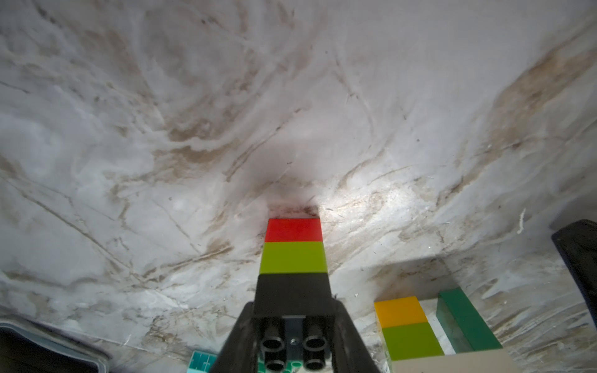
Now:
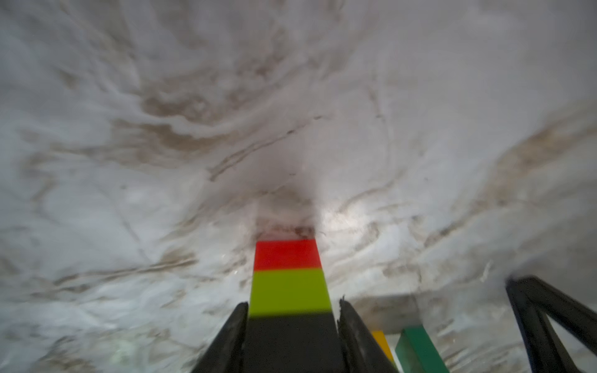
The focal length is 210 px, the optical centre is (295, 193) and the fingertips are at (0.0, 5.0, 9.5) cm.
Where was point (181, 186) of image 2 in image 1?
[207, 190]
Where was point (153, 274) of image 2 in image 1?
[204, 262]
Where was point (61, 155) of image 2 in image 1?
[129, 184]
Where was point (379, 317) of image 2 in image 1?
[409, 282]
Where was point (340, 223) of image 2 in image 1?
[343, 197]
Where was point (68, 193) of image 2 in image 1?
[138, 209]
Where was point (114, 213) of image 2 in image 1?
[168, 219]
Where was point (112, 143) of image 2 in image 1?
[156, 168]
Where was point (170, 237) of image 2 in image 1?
[209, 231]
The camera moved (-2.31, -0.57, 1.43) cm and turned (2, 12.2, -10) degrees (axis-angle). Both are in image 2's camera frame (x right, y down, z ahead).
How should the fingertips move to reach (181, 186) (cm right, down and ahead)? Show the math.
Match in image 1: (207, 190)
Lens distortion: small
Corrected for the turn = (207, 190) rotated by (-2, -12.2, 10) degrees = (150, 176)
Disparity in x = 150 − 181 = -31 px
Pixels from centre = 150 − 295 = -145 px
Depth = (focal length × move right − pixels from centre × move ahead) ÷ disparity = (210 × (-2.31) − (-145) × 1.43) ÷ (-31) = (-485.1 − (-207.35)) ÷ (-31) = -277.75 ÷ (-31) = 9.0 cm
Right of the camera = (x − centre x) × depth ÷ focal length = (181 − 295) × 9.0 ÷ 210 = -4.9 cm
Down from the camera = (y − centre y) × depth ÷ focal length = (186 − 193) × 9.0 ÷ 210 = -0.3 cm
Offset = (right, down, depth) − fingertips = (-4.9, -0.3, 9.0) − (0.0, 5.0, 9.5) = (-4.9, -5.3, -0.5) cm
If I closed now, would that point be between the fingertips? no
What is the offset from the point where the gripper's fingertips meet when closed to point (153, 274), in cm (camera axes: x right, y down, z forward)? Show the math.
Match in image 1: (204, 262)
Lens distortion: small, but non-square pixels can throw off triangulation
Depth ≈ 11.7 cm
Right of the camera ≈ -7.9 cm
Down from the camera ≈ 4.2 cm
Offset = (right, down, depth) − fingertips = (-7.9, 4.2, 11.7) − (0.0, 5.0, 9.5) = (-7.9, -0.8, 2.2) cm
If I closed now, would that point be between the fingertips? no
